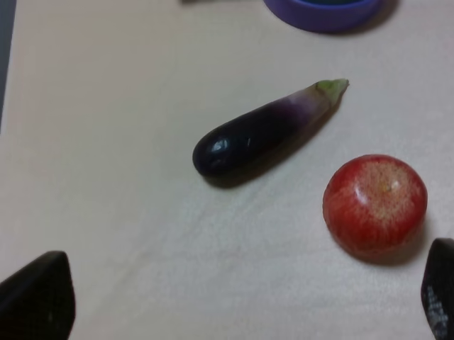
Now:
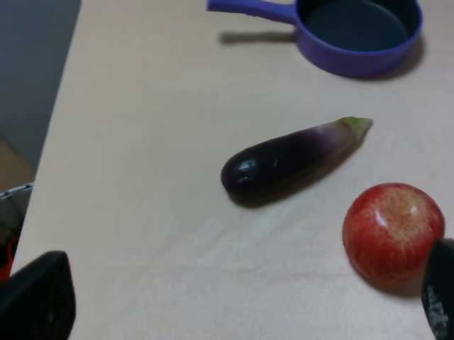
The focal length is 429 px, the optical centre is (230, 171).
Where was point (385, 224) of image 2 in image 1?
[366, 203]
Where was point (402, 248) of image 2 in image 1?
[384, 226]
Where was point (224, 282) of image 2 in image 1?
[206, 268]
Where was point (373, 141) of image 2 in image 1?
[350, 103]
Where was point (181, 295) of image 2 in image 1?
[164, 286]
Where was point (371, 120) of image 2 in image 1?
[346, 81]
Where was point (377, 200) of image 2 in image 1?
[357, 178]
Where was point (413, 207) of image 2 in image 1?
[394, 182]
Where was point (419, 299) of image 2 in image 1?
[402, 266]
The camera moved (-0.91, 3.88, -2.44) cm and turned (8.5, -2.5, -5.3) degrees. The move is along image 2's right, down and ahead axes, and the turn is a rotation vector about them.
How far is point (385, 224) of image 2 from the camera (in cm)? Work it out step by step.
Match in image 1: (366, 203)
Lens distortion: small
Without the rotation = (366, 203) rotated by (-8.5, 2.5, 5.3) degrees = (384, 283)
Parallax in y = 283 − 224 = 59 px
Pixels from centre = 283 − 171 = 112 px
Depth = (focal length × move down − pixels from centre × move ahead) / parallax = (429 × 3.88 − 112 × (-2.44)) / 59 = (1664.52 − (-273.28)) / 59 = 1937.8 / 59 = 32.8 cm
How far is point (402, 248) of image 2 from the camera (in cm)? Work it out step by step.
Match in image 1: (384, 226)
Lens distortion: small
Without the rotation = (384, 226) rotated by (-8.5, 2.5, 5.3) degrees = (402, 310)
Parallax in y = 310 − 248 = 62 px
Pixels from centre = 310 − 171 = 139 px
Depth = (focal length × move down − pixels from centre × move ahead) / parallax = (429 × 3.88 − 139 × (-2.44)) / 62 = (1664.52 − (-339.16)) / 62 = 2003.68 / 62 = 32.3 cm
